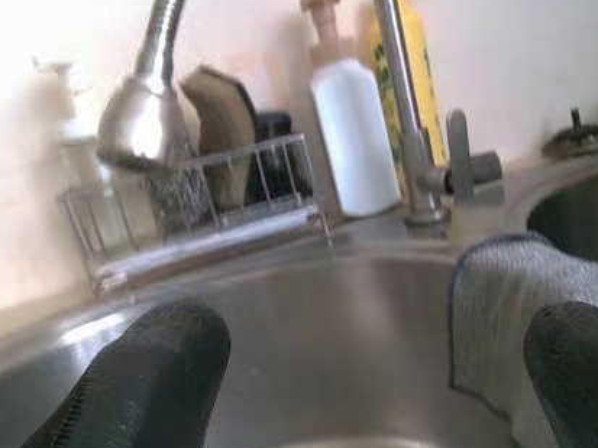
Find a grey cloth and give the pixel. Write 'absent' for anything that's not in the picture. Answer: (517, 317)
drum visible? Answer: Nope.
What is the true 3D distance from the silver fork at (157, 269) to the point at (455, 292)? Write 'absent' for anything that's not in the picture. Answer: absent
